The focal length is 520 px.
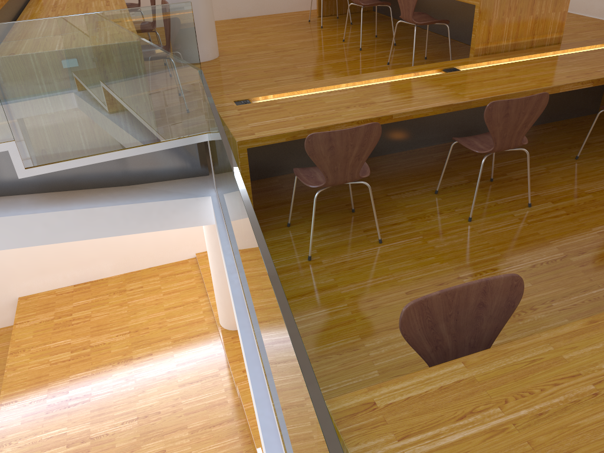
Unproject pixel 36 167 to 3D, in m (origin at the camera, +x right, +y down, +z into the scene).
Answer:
(-1.52, -0.34, 3.00)

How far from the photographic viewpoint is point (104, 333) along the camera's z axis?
672cm

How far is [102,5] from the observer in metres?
4.07

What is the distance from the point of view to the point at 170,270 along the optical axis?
25.6 ft

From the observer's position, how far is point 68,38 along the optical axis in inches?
109

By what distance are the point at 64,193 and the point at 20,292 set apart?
4893 millimetres

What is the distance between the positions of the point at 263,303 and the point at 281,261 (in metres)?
1.12

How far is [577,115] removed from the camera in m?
4.22

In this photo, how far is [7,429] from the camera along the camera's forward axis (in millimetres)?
5539

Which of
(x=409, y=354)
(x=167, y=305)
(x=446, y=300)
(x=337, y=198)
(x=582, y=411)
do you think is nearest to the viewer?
(x=582, y=411)

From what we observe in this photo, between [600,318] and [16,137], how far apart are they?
114 inches

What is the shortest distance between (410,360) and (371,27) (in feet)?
14.9

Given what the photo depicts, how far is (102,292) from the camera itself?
7.45 m

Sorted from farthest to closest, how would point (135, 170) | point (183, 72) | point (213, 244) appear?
point (213, 244), point (135, 170), point (183, 72)

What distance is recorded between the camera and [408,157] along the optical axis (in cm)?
375

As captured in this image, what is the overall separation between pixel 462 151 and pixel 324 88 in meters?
1.19

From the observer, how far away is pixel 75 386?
5.99 meters

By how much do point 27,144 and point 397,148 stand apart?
7.87 ft

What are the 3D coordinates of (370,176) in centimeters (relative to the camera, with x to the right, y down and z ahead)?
(46, -34, 352)

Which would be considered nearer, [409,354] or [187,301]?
[409,354]

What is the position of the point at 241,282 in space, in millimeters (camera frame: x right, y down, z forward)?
(-297, 273, 2566)

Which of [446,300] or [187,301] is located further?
[187,301]
